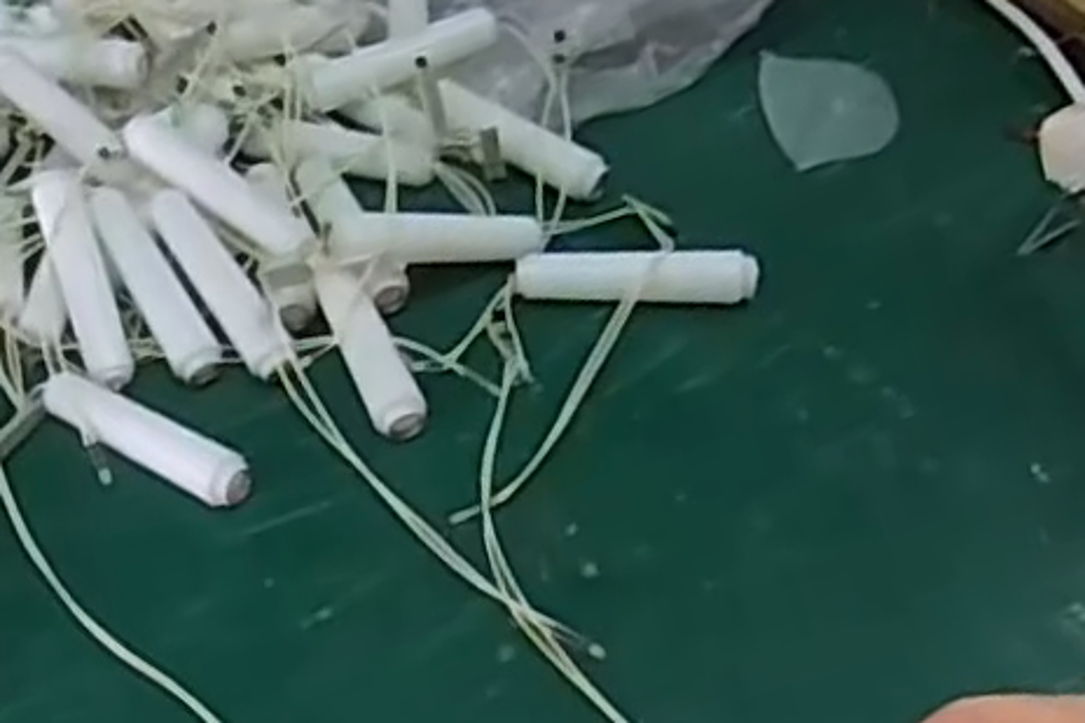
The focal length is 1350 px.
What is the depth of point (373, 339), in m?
0.492
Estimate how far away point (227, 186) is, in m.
0.531
